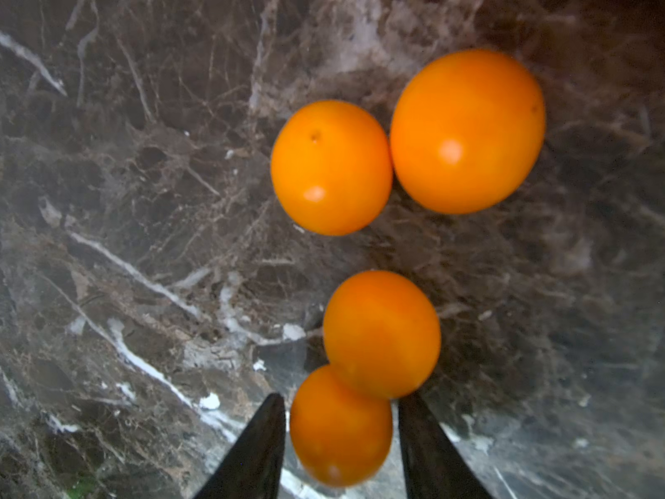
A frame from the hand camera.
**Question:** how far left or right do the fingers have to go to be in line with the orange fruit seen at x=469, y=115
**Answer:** 2.5 cm to the right

